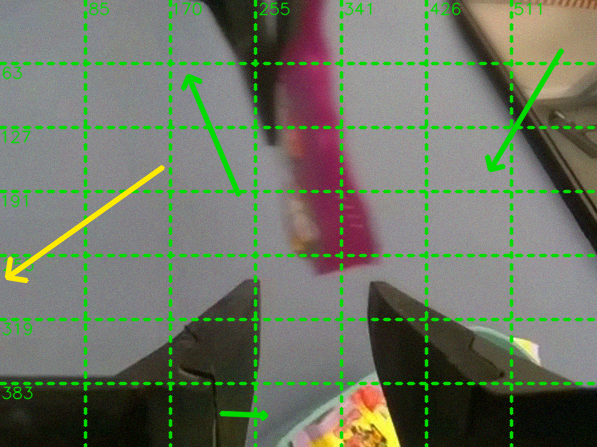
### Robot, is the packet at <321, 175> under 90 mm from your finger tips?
yep

